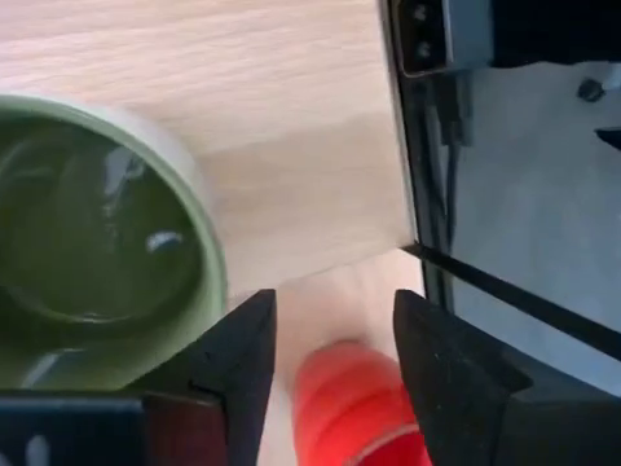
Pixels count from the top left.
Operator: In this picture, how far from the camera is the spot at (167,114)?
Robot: ~182 mm
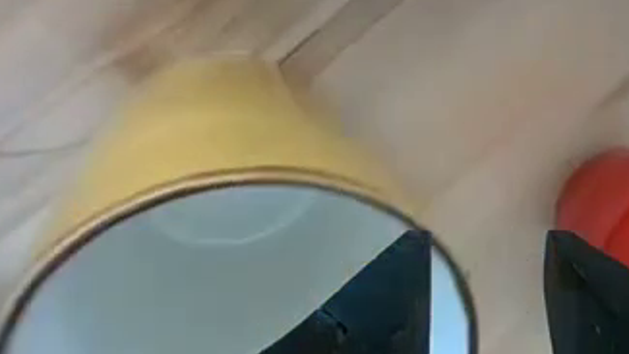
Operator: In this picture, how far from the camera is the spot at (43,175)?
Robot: ~225 mm
